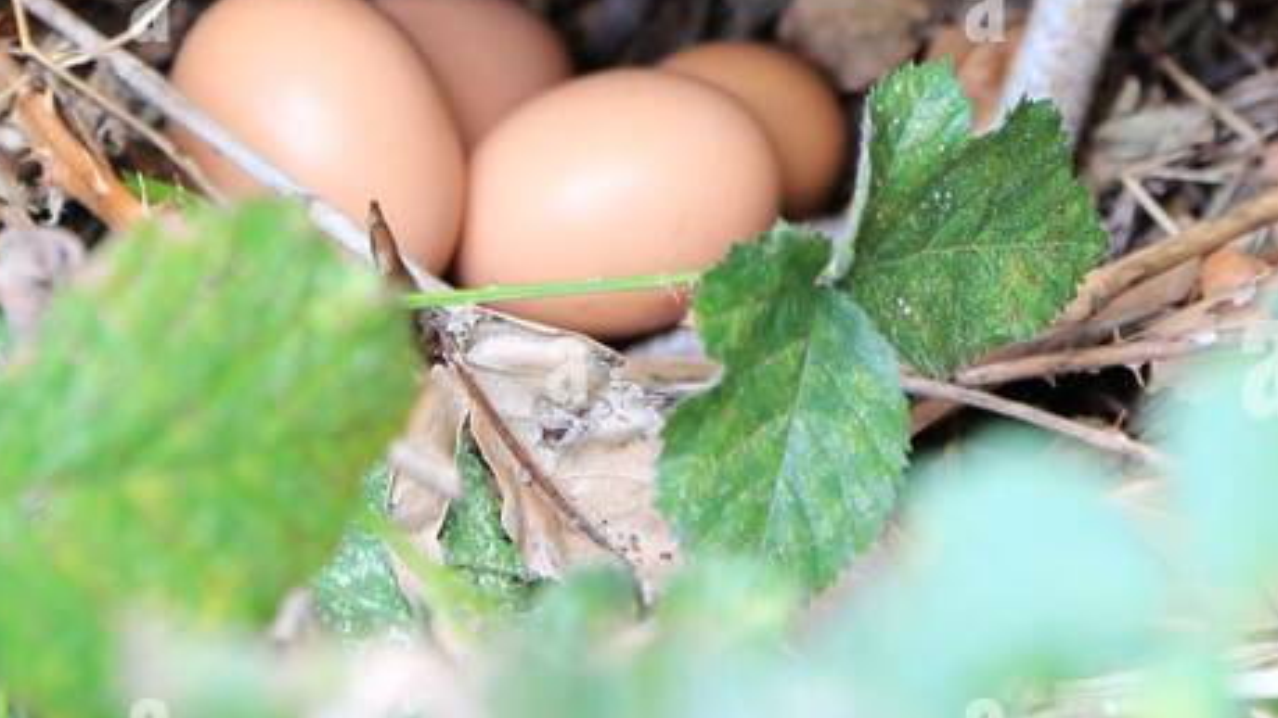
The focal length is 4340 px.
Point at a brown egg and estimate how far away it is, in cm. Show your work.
Pixel: (616, 196)
Endpoints: (460, 254), (767, 137)
Size in pixels = √((767 - 460)² + (254 - 137)²) = 329 px
True size ≈ 5.8 cm
Distance = focal length × true size / size in pixels = 4340 × 5.8 / 329 = 76.5 cm
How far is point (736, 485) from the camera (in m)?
0.64
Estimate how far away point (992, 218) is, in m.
0.68
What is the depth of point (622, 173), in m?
0.76
